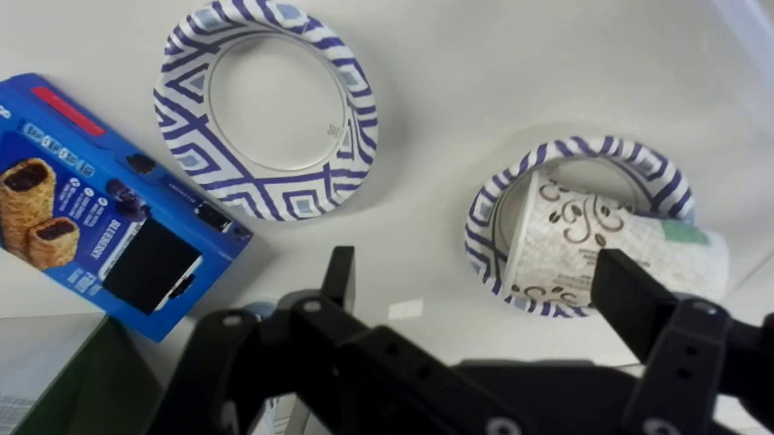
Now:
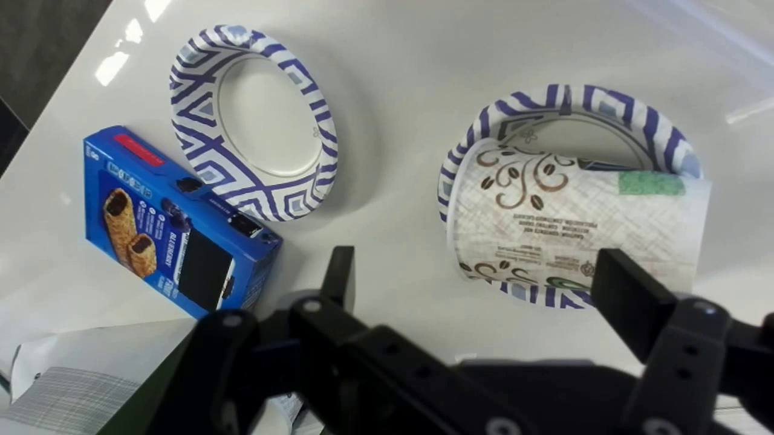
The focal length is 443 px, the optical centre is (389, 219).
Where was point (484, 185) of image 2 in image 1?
[551, 219]
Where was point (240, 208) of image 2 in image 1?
[228, 201]
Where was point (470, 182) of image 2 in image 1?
[538, 215]
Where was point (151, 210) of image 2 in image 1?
[87, 191]
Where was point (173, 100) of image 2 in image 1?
[165, 67]
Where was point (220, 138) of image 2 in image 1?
[205, 117]
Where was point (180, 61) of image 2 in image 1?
[192, 25]
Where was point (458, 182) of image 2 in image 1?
[529, 214]
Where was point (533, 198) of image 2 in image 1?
[597, 236]
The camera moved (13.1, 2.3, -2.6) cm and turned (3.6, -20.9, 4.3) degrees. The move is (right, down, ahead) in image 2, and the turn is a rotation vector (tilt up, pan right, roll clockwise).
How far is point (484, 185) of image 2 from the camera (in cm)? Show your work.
In image 1: (551, 219)
Lens distortion: small
Without the rotation = (551, 219) rotated by (-3.6, 20.9, -4.3) degrees = (775, 228)
Parallax in x = 775 − 484 = 291 px
Pixels from centre = 775 − 389 = 386 px
Depth = (focal length × move right − pixels from centre × move ahead) ÷ parallax = (443 × 13.1 − 386 × (-2.6)) ÷ 291 = (5803.3 − (-1003.6)) ÷ 291 = 6806.9 ÷ 291 = 23.4 cm
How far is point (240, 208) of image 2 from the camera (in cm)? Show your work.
In image 1: (228, 201)
Lens distortion: small
Without the rotation = (228, 201) rotated by (-3.6, 20.9, -4.3) degrees = (396, 235)
Parallax in x = 396 − 240 = 156 px
Pixels from centre = 396 − 389 = 7 px
Depth = (focal length × move right − pixels from centre × move ahead) ÷ parallax = (443 × 13.1 − 7 × (-2.6)) ÷ 156 = (5803.3 − (-18.2)) ÷ 156 = 5821.5 ÷ 156 = 37.3 cm
